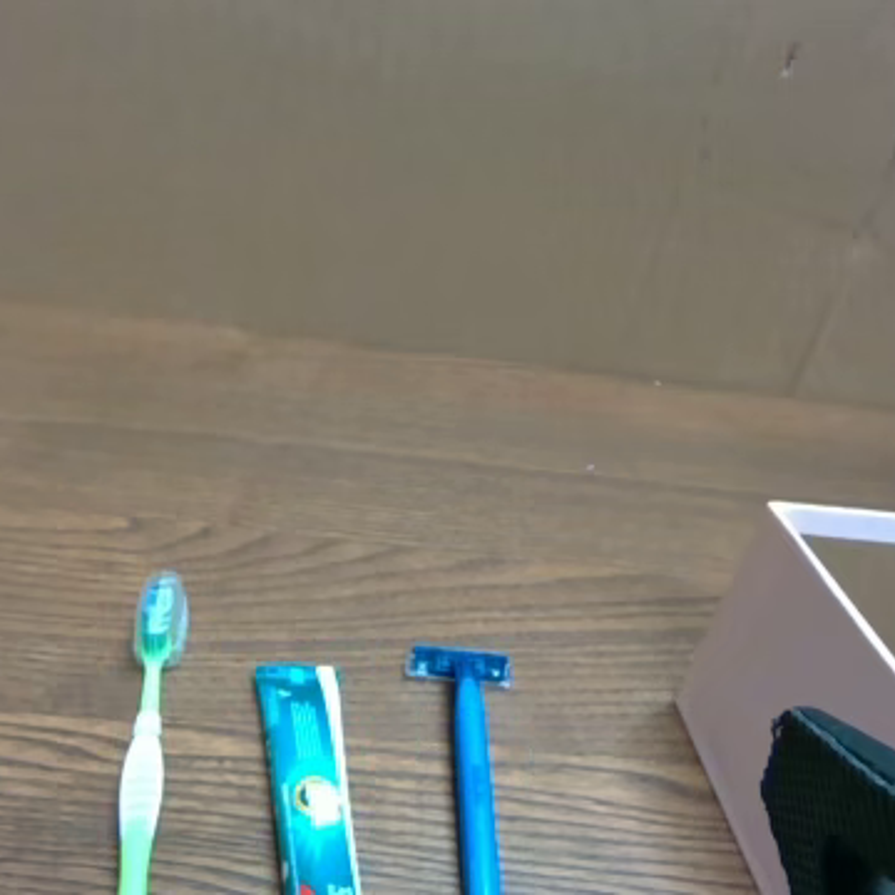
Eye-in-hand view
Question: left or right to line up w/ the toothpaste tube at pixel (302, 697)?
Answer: Left.

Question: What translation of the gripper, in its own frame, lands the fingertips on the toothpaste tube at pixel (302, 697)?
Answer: 0.028 metres to the left, 0.143 metres down, 0.159 metres forward.

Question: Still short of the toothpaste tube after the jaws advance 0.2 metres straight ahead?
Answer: No.

